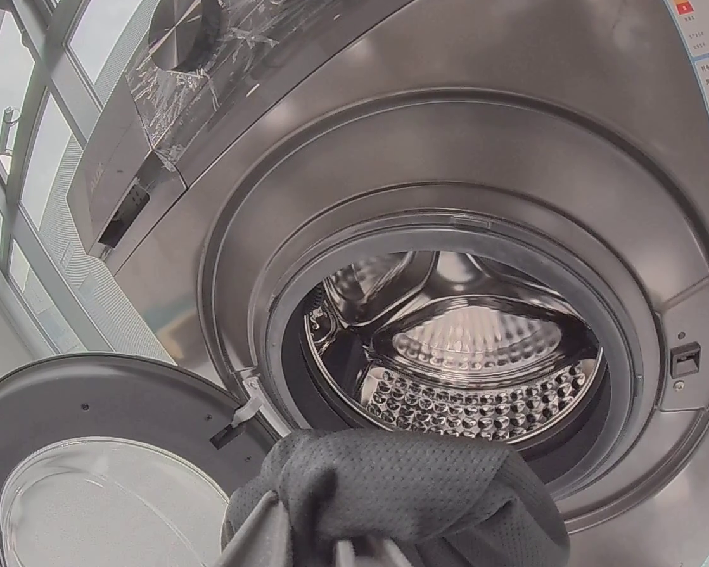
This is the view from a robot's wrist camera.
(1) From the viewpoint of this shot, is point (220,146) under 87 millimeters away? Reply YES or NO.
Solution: NO
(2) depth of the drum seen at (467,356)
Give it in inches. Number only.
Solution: 21.5
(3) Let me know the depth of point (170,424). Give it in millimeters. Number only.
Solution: 282
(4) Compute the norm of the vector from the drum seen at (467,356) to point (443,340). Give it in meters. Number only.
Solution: 0.049
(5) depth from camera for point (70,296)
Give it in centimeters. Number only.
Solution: 204.4
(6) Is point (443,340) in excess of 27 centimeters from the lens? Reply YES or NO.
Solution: YES
